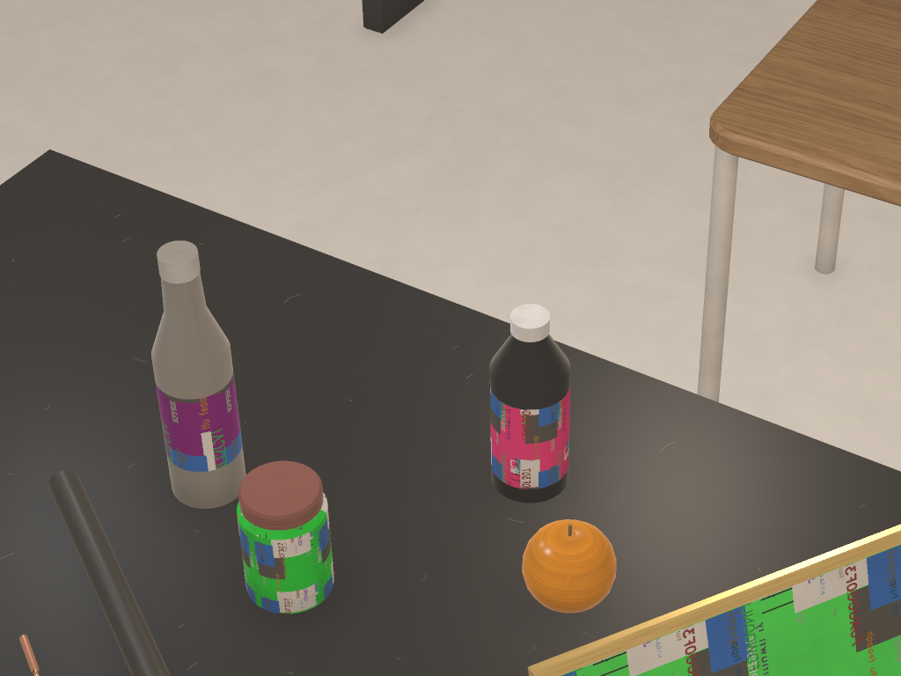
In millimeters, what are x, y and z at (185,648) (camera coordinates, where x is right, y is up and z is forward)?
(-195, -228, 1469)

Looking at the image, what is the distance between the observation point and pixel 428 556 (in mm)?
1535

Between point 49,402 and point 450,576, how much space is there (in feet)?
1.306

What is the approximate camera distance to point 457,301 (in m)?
2.791

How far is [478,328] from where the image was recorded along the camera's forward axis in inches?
68.82

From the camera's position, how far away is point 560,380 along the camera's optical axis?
1513mm

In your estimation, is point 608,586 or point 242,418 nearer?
point 608,586

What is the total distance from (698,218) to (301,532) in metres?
1.594

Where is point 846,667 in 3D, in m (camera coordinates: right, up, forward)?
(0.248, -0.206, 1.250)

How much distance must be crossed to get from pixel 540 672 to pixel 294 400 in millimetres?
574

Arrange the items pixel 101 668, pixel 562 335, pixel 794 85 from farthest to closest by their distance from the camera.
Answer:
pixel 562 335 → pixel 794 85 → pixel 101 668

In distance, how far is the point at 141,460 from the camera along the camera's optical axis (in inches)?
64.05

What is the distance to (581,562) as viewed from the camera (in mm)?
1446

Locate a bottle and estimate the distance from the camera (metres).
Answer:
(195,387), 1.502 metres

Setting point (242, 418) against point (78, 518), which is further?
point (242, 418)

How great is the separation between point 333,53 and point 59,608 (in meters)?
1.934

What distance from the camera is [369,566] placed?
5.015ft

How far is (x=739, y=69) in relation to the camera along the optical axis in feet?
10.632
